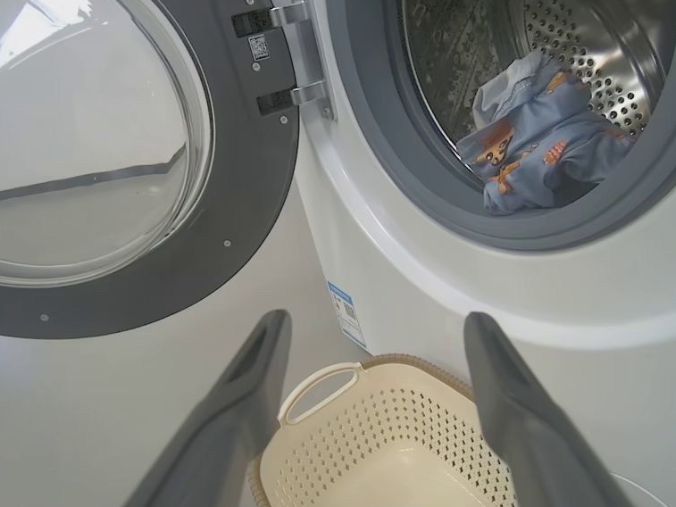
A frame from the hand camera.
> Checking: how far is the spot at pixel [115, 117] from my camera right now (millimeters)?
That's 412 millimeters.
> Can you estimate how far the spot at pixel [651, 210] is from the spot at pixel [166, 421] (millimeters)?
Looks like 700 millimeters.
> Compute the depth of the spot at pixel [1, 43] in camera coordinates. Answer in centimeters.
36.2 centimeters.
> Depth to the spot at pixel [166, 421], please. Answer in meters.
Approximately 0.689 meters.
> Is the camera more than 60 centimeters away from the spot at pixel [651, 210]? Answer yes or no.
No.
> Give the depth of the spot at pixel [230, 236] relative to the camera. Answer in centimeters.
Close to 50.6 centimeters.
